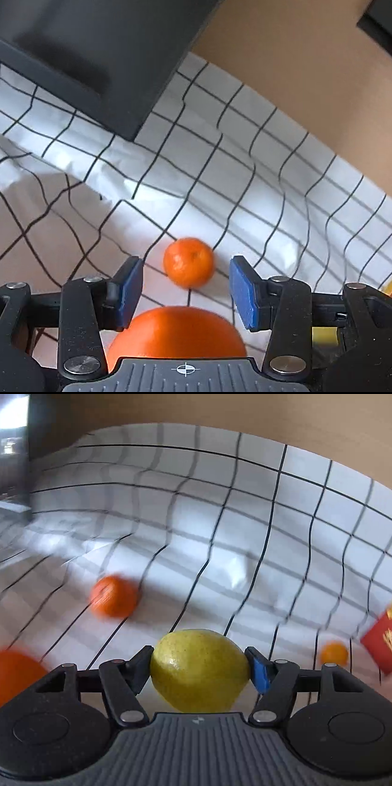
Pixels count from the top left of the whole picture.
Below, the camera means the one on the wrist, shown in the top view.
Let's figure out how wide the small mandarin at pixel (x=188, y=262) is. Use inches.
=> 1.8 in
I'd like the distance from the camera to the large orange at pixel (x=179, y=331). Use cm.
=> 16.0 cm
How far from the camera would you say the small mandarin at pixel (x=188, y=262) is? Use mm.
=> 285 mm
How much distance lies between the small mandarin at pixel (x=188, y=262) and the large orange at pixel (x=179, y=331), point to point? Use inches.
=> 5.0 in
